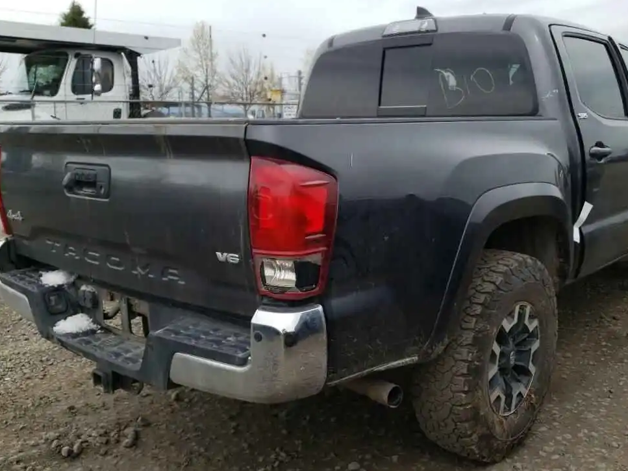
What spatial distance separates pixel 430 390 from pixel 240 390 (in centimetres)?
87

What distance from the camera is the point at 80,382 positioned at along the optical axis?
3747 mm

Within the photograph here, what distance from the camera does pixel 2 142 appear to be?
3147 mm

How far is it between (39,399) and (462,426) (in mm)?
2276

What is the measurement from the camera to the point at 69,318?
2.88 meters

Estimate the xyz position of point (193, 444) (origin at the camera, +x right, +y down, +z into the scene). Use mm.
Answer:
(-561, 978, 3092)

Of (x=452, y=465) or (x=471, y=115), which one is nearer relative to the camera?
(x=452, y=465)

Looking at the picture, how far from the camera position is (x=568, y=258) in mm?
3216

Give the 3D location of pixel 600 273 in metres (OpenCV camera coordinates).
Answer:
(2.61, 0.34, 5.77)

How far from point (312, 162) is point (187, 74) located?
3903cm

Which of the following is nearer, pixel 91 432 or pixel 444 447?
pixel 444 447

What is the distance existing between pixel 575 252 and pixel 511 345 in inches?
31.1

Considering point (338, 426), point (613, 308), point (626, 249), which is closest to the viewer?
point (338, 426)

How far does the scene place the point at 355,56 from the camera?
4.10 m

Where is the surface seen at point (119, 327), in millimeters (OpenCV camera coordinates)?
(-859, 405, 2931)

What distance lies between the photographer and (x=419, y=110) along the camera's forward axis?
12.3 ft

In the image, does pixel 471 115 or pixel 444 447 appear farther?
pixel 471 115

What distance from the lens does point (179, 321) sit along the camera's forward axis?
2.42 m

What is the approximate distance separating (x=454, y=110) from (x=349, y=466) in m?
1.96

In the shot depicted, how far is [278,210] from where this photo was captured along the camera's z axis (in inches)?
79.4

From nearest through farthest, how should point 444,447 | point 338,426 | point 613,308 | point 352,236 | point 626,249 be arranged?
1. point 352,236
2. point 444,447
3. point 338,426
4. point 626,249
5. point 613,308

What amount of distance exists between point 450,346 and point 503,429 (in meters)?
0.50

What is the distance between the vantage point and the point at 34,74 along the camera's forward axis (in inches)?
422
